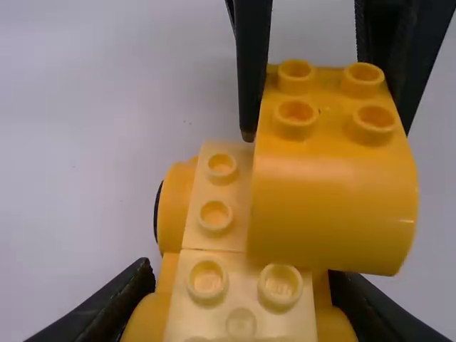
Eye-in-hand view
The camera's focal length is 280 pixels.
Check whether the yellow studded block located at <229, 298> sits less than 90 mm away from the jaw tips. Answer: Yes.
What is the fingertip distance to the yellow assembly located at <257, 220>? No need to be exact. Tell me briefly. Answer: From the end effector fingertips to the yellow assembly located at <257, 220> it is 0.04 m.
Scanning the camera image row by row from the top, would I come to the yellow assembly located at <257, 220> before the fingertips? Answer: Yes.
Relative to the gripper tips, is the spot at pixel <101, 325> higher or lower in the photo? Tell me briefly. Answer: In the photo, the spot at pixel <101, 325> appears lower than the gripper tips.
